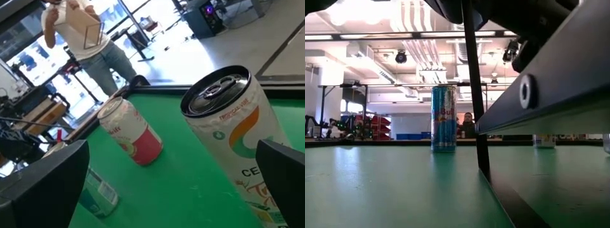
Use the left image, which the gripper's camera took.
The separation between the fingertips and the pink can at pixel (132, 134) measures 11.8 inches.
